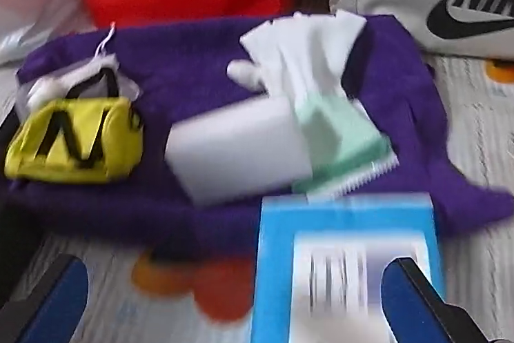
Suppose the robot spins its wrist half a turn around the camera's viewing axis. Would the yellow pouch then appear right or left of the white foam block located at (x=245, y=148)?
right
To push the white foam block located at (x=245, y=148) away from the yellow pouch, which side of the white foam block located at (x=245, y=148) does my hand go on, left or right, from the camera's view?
left
